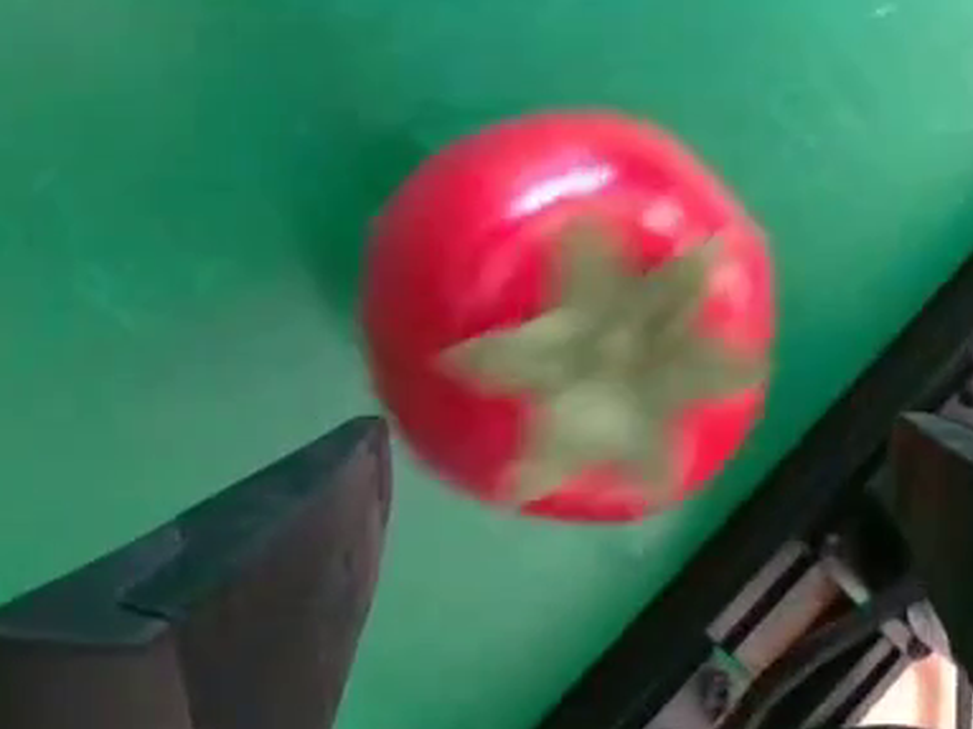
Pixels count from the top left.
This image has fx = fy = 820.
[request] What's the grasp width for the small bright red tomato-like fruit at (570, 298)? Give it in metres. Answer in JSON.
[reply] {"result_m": 0.065}
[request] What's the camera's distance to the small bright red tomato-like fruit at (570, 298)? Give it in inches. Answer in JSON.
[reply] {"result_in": 4.7}
